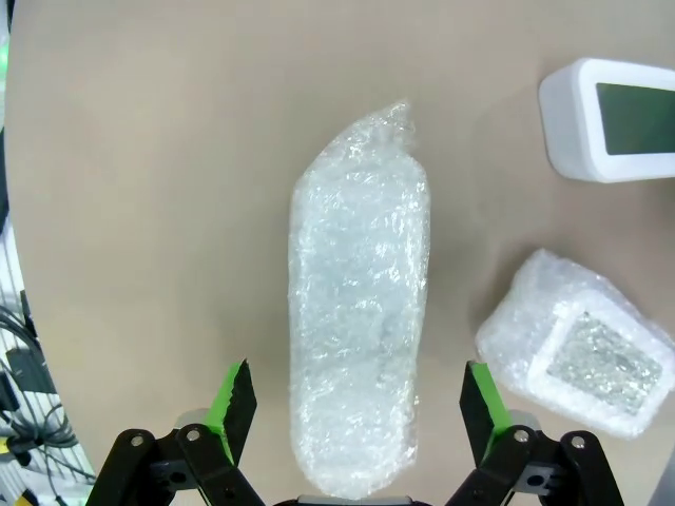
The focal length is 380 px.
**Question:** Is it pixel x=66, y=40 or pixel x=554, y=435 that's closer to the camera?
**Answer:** Pixel x=66, y=40 sits closer.

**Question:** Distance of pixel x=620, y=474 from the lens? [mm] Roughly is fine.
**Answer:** Looks like 272 millimetres.

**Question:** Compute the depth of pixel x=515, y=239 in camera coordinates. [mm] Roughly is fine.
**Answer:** Roughly 221 millimetres.

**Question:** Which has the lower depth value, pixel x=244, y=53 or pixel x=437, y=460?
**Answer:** Pixel x=244, y=53 is in front.

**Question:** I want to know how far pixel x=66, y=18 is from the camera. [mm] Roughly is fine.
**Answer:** 184 millimetres.

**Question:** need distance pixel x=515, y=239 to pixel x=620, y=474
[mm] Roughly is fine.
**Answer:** That's roughly 300 millimetres.

